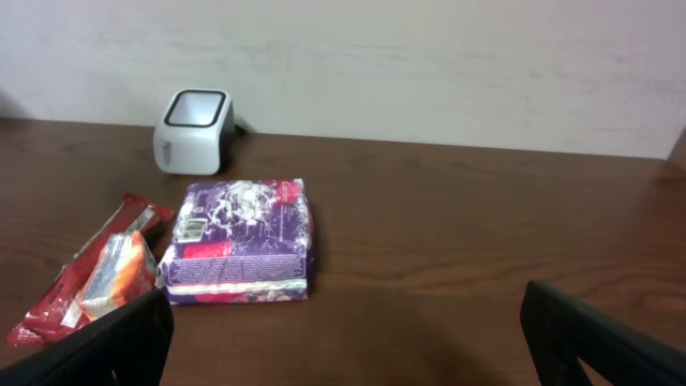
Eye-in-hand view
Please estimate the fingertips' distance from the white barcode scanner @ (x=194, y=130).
About 42 cm.
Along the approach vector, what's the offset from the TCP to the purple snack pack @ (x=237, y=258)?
About 15 cm.
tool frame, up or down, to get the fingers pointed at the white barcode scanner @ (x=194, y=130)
Down.
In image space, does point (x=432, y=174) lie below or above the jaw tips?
Above.
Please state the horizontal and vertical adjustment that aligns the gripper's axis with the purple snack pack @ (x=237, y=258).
8 cm left / 9 cm down.
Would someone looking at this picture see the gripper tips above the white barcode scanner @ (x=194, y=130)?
No.
